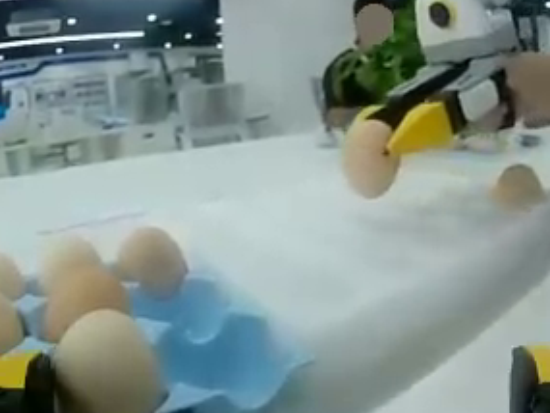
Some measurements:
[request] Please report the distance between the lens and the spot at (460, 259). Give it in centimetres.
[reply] Around 20.7 cm
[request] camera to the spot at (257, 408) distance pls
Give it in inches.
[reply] Around 5.0 in
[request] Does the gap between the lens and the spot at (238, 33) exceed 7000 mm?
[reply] No
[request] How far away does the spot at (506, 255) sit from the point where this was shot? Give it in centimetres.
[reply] Around 21.4 cm
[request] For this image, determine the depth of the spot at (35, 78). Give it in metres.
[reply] Around 4.933 m
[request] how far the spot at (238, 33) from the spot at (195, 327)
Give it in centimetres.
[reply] Around 389.2 cm
